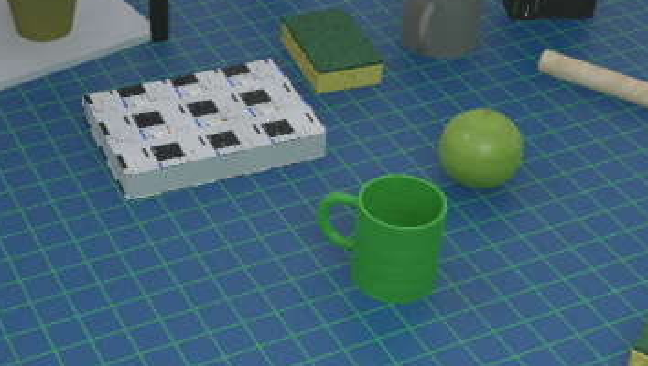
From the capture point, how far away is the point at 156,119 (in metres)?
1.280

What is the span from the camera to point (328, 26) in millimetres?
1436

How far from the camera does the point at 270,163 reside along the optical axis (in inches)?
50.27

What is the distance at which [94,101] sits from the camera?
129.8cm
